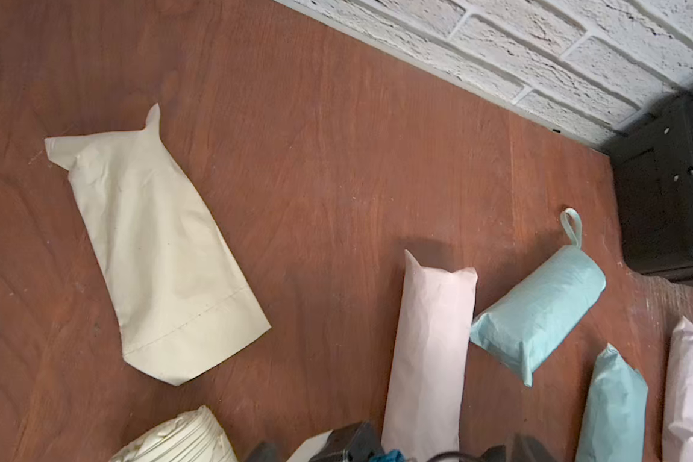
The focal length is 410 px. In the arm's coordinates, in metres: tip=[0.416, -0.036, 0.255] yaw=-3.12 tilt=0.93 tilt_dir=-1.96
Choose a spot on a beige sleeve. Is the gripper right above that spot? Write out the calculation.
Beige sleeve: at (162, 257)
Where the gripper would land: (242, 404)
Gap right in the picture ~ -0.066 m
Gap up in the picture ~ 0.085 m
Picture right, in the arm's axes = (cos(yaw), sin(yaw)) = (cos(-3.12), sin(-3.12)) = (-1.000, -0.022)
Picture up, in the arm's axes = (-sin(yaw), cos(yaw)) = (0.022, -1.000)
Move = gap right * picture right + gap up * picture up = -0.066 * (-1.000, -0.022) + 0.085 * (0.022, -1.000) = (0.068, -0.084) m
Goal = tip + move = (0.416, -0.036) + (0.068, -0.084) = (0.484, -0.120) m
Distance to move = sqrt(0.068**2 + (-0.084)**2) = 0.108 m
Lined up (within 0.02 m)? 0.108 >= 0.02, so no
